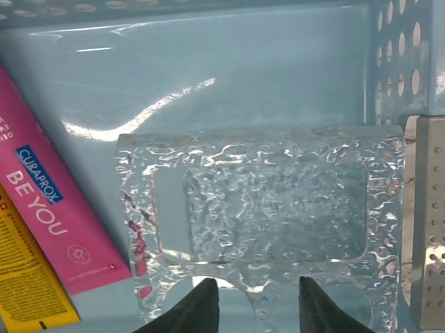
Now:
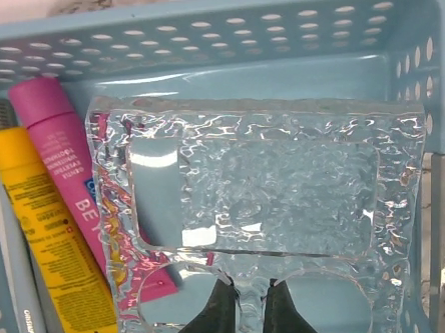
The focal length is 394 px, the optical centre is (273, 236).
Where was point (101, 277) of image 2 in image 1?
[44, 261]
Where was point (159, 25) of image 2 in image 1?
out of view
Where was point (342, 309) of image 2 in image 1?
hidden
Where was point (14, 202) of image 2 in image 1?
out of view
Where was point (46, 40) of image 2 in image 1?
out of view
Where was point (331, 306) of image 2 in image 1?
hidden
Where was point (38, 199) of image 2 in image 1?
out of view
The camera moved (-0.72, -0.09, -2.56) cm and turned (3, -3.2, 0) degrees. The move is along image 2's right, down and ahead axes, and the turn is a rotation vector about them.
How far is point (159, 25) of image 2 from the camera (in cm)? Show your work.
Match in image 1: out of view, so can't triangulate
Estimated depth ~ 16.2 cm
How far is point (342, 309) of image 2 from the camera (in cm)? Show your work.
Match in image 1: hidden, so can't triangulate
Estimated depth ~ 26.0 cm
